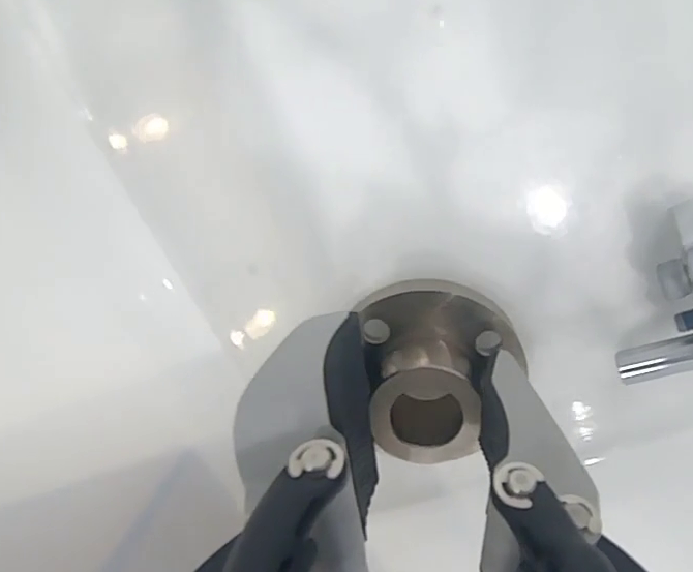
The distance of the bronze-coloured flanged bushing near [421, 418] from the surface at [624, 538] is about 10.7 cm.
The distance of the surface at [495, 247] from the surface at [247, 444] is about 7.9 cm.
The distance of the surface at [32, 66] from the surface at [111, 307] is about 6.0 cm.
The distance of the surface at [146, 63] from the surface at [176, 378] is about 8.3 cm.
The depth of the surface at [624, 538] is 16.3 cm.
In camera coordinates, the bronze-coloured flanged bushing near [421, 418] has a depth of 12.6 cm.
